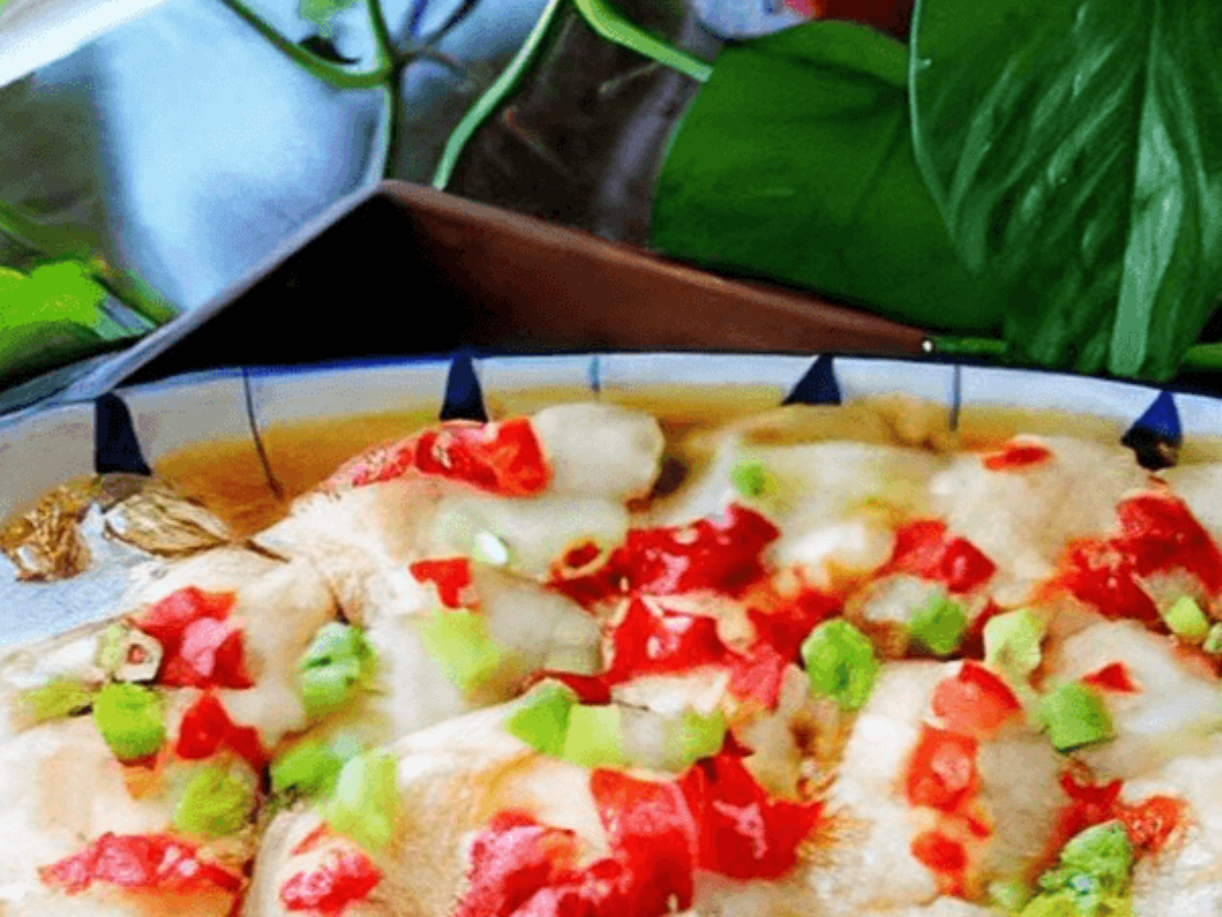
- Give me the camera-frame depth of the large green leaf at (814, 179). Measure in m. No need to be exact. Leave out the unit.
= 0.55
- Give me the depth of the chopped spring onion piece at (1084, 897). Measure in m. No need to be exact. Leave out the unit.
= 0.35
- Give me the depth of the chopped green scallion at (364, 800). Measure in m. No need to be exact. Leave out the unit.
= 0.36
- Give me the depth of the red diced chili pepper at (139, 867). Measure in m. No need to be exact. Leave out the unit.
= 0.36
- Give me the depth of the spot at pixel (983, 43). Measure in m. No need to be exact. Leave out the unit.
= 0.51
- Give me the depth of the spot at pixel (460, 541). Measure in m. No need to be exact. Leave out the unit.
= 0.41
